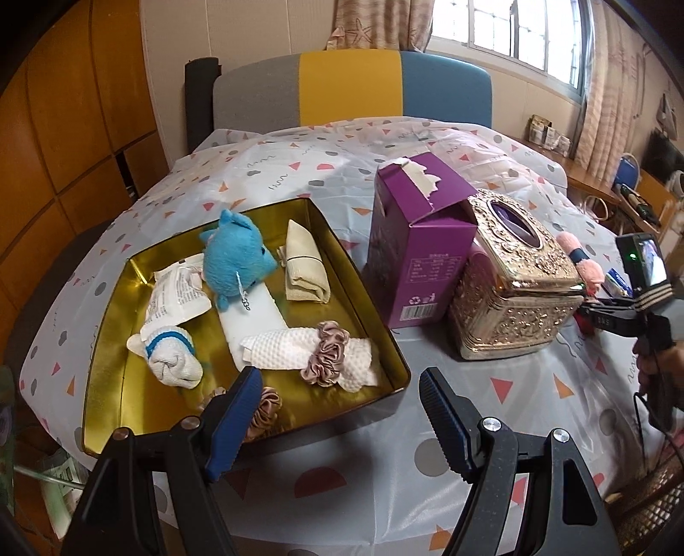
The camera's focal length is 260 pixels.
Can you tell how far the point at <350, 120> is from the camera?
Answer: The point at <350, 120> sits about 30.8in away.
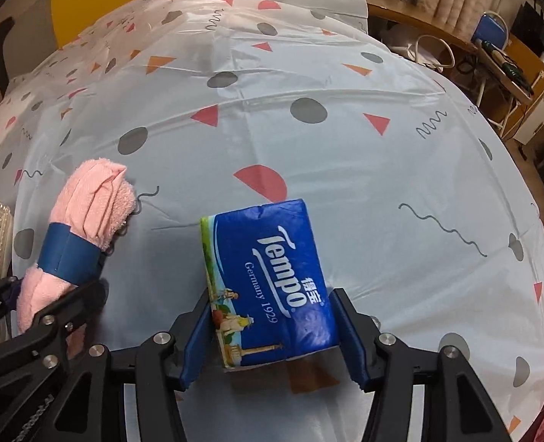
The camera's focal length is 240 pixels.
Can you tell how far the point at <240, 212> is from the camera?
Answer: The point at <240, 212> sits about 4.3in away.
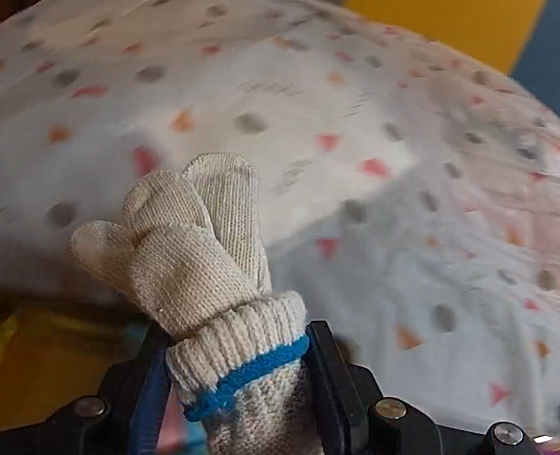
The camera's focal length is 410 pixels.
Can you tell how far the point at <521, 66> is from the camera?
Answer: The point at <521, 66> sits about 27.3in away.
